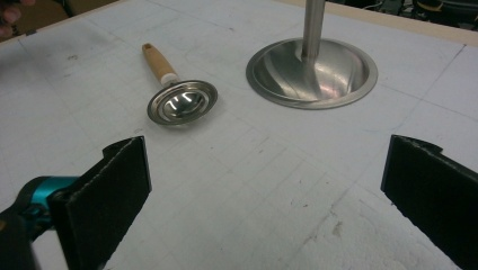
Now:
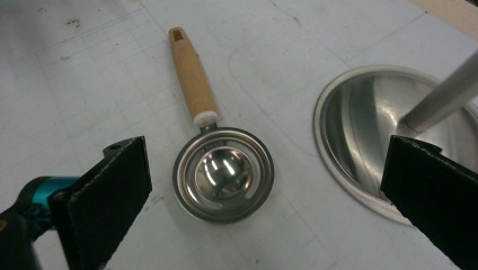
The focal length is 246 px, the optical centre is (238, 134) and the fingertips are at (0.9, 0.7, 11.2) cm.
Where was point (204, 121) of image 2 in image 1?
[168, 81]
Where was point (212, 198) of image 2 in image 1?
[175, 116]
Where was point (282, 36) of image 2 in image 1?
[222, 38]
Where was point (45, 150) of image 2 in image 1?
[53, 122]
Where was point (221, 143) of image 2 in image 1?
[181, 91]
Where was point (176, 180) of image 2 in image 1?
[150, 114]
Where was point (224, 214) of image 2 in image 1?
[184, 121]
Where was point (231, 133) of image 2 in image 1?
[188, 84]
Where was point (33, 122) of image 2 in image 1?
[44, 110]
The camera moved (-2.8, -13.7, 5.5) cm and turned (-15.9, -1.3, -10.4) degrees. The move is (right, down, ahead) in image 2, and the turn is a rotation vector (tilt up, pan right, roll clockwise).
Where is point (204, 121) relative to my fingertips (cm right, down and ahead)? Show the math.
Same point in image 1: (168, 81)
Lens distortion: small
Corrected for the turn = (168, 81) rotated by (15.9, 1.3, 10.4) degrees = (185, -9)
Parallax in y = -9 − 121 = -130 px
Pixels from centre = -9 − 134 = -143 px
Depth = (focal length × move down − pixels from centre × move ahead) / parallax = (246 × (-13.7) − (-143) × 5.5) / (-130) = (-3370.2 − (-786.5)) / (-130) = -2583.7 / (-130) = 19.9 cm
Right of the camera = (x − centre x) × depth / focal length = (204 − 238) × 19.9 / 246 = -2.8 cm
Down from the camera = (y − centre y) × depth / focal length = (121 − 134) × 19.9 / 246 = -1.1 cm
Offset = (right, down, depth) − fingertips = (-2.8, -1.1, 19.9) − (0.9, 0.7, 11.2) = (-3.7, -1.8, 8.7) cm
Would the fingertips close on that exact spot? no
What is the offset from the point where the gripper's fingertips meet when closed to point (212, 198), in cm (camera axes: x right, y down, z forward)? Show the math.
Same point in image 1: (175, 116)
Lens distortion: small
Corrected for the turn = (175, 116) rotated by (15.9, 1.3, 10.4) degrees = (188, 33)
Parallax in y = 33 − 198 = -165 px
Pixels from centre = 33 − 134 = -101 px
Depth = (focal length × move down − pixels from centre × move ahead) / parallax = (246 × (-13.7) − (-101) × 5.5) / (-165) = (-3370.2 − (-555.5)) / (-165) = -2814.7 / (-165) = 17.1 cm
Right of the camera = (x − centre x) × depth / focal length = (212 − 238) × 17.1 / 246 = -1.8 cm
Down from the camera = (y − centre y) × depth / focal length = (198 − 134) × 17.1 / 246 = 4.4 cm
Offset = (right, down, depth) − fingertips = (-1.8, 4.4, 17.1) − (0.9, 0.7, 11.2) = (-2.7, 3.7, 5.9) cm
Would the fingertips close on that exact spot? no
